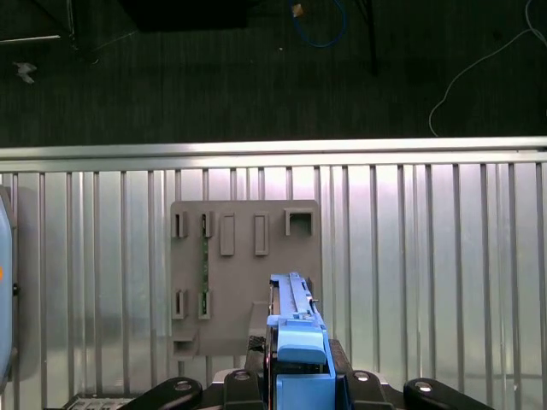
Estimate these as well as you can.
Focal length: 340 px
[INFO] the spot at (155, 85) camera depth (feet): 4
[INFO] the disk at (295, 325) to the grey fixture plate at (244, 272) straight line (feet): 1
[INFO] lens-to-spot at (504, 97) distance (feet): 4
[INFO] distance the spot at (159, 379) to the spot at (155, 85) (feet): 4
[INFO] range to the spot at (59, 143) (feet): 4
